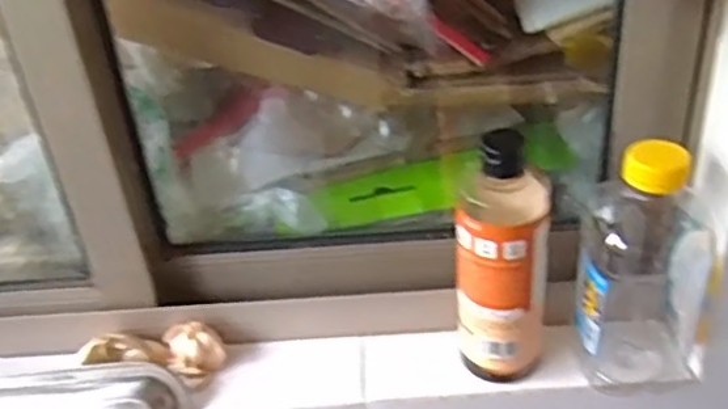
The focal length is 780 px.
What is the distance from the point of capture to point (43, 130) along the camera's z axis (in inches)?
22.68

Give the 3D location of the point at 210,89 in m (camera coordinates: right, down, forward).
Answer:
(-0.160, -0.119, 0.810)

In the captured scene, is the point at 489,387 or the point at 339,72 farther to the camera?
the point at 339,72

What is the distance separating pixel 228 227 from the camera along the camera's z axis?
70.6 cm

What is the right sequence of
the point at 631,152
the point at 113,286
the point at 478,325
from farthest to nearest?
the point at 113,286
the point at 478,325
the point at 631,152

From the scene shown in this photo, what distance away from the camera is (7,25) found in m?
0.529

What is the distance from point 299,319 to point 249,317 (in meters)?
0.043

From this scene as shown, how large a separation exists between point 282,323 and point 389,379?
0.108 meters

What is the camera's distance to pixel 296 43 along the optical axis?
63.4cm

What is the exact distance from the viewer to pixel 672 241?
609mm

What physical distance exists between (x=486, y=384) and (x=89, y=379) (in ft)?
1.047

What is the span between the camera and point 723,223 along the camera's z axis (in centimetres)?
53.4

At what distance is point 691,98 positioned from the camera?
573mm

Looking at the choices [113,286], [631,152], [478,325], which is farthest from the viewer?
[113,286]

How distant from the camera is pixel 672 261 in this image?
0.602 metres

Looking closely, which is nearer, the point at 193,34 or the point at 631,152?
the point at 631,152

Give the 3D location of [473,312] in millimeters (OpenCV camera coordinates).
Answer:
(83, 82, 588)

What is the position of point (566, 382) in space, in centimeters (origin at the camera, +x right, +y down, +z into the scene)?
(15.9, 13.9, 61.1)

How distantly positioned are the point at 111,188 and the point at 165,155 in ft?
0.336

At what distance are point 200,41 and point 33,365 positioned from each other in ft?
1.026

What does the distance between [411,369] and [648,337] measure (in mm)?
196

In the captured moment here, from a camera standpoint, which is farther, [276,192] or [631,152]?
[276,192]

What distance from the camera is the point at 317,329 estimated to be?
67.0 cm
